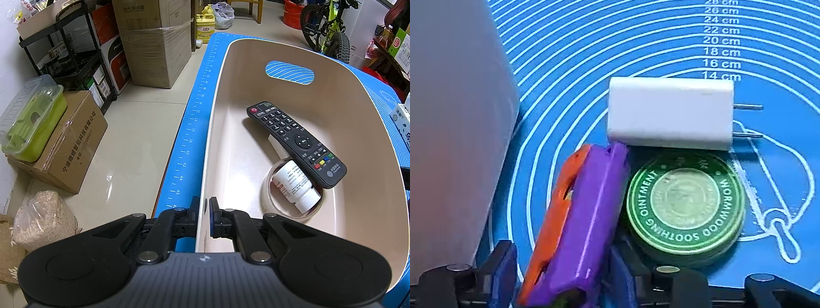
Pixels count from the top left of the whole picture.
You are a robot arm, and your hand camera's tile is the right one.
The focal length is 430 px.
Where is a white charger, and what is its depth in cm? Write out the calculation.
Position in the image: (671, 113)
Edges: (608, 110), (733, 115)
Apparent size = √((733 - 608)² + (115 - 110)²) = 125 px
Physical size ≈ 4.9 cm
Distance = focal length · physical size / apparent size = 430 · 4.9 / 125 = 16.9 cm
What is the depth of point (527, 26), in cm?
28.3
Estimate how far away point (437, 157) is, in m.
0.15
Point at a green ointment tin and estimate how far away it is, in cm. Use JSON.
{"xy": [685, 205], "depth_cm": 16.3}
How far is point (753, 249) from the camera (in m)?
0.16
